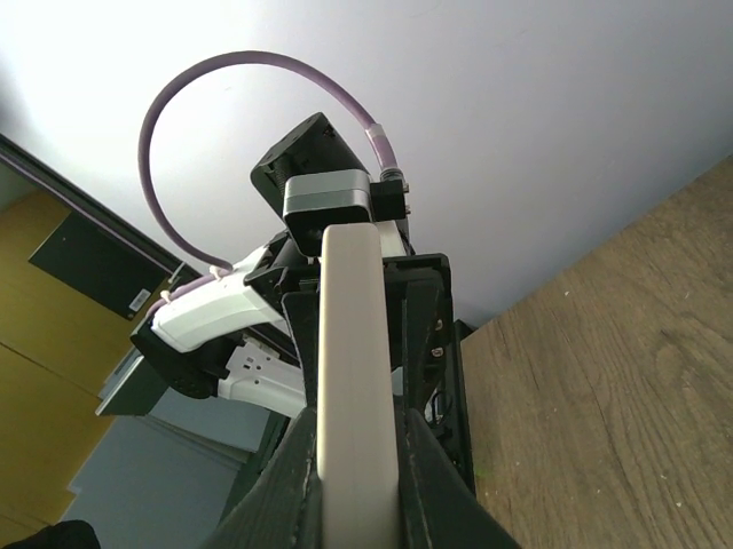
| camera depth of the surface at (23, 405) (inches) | 114.1 |
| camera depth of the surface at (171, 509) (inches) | 122.3 |
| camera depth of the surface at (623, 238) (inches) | 25.0 |
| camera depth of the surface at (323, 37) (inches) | 23.8 |
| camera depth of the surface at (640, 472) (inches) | 16.5 |
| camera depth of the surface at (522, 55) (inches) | 23.5 |
